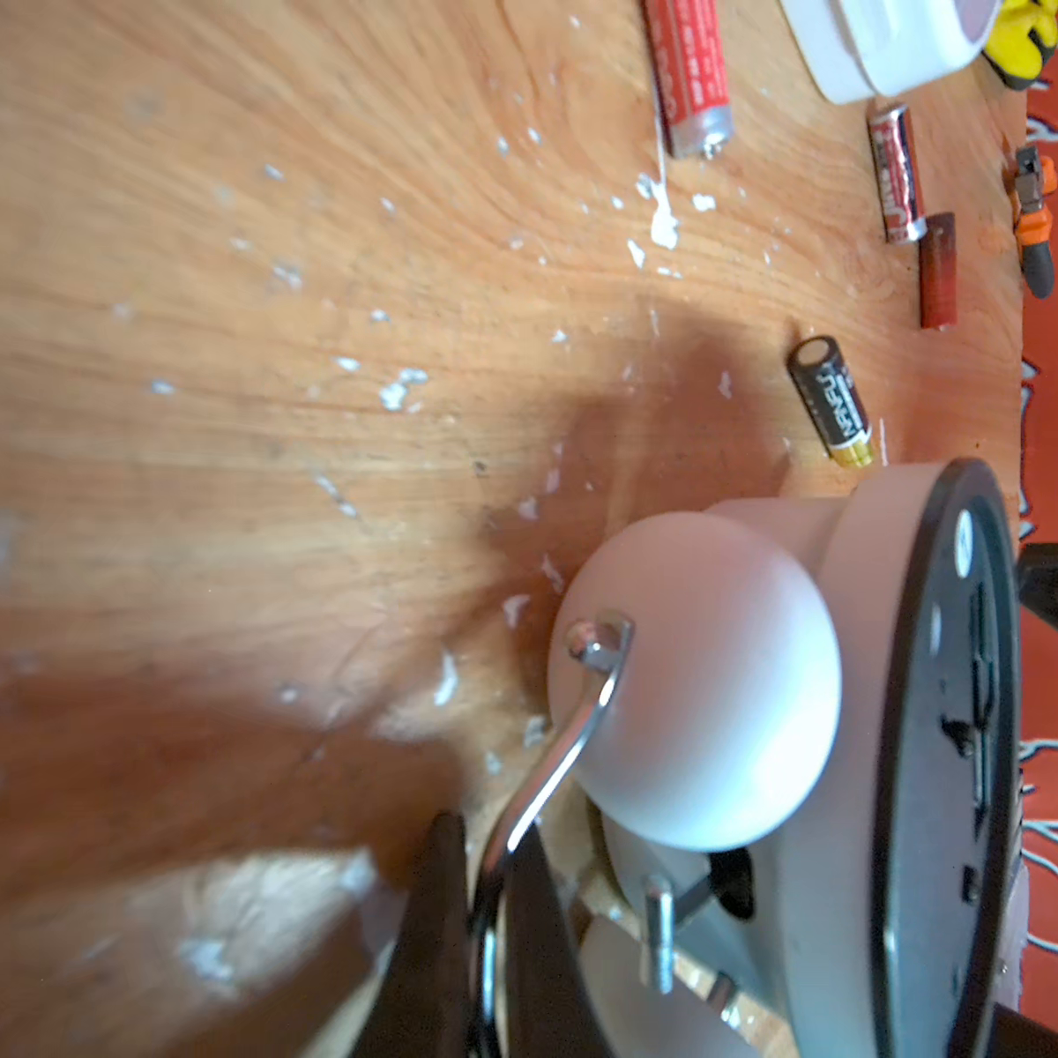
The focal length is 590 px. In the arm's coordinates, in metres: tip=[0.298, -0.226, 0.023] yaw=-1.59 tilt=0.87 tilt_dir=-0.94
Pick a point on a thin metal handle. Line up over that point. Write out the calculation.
Thin metal handle: at (599, 641)
Going straight down, the gripper lands at: (467, 827)
Offset right in the picture ≈ 0.006 m
Offset up in the picture ≈ 0.032 m
Picture right, in the arm's axes = (cos(yaw), sin(yaw)) = (cos(-1.59), sin(-1.59)) = (-0.019, -1.000)
Picture up, in the arm's axes = (-sin(yaw), cos(yaw)) = (1.000, -0.019)
Move = offset right × picture right + offset up × picture up = 0.006 × (-0.019, -1.000) + 0.032 × (1.000, -0.019) = (0.032, -0.007) m
Target = tip + move = (0.298, -0.226) + (0.032, -0.007) = (0.330, -0.233) m
Distance to move = √(0.032² + (-0.007)²) = 0.033 m
Already lined up (within 0.02 m)? 0.033 ≥ 0.02, so no
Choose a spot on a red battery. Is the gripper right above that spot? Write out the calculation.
Red battery: at (687, 49)
Going straight down, the gripper lands at: (467, 827)
Offset right in the picture ≈ 0.050 m
Offset up in the picture ≈ 0.144 m
Picture right, in the arm's axes = (cos(yaw), sin(yaw)) = (cos(-1.59), sin(-1.59)) = (-0.019, -1.000)
Picture up, in the arm's axes = (-sin(yaw), cos(yaw)) = (1.000, -0.019)
Move = offset right × picture right + offset up × picture up = 0.050 × (-0.019, -1.000) + 0.144 × (1.000, -0.019) = (0.143, -0.053) m
Target = tip + move = (0.298, -0.226) + (0.143, -0.053) = (0.441, -0.279) m
Distance to move = √(0.143² + (-0.053)²) = 0.153 m
Lined up (within 0.02 m)? 0.153 ≥ 0.02, so no
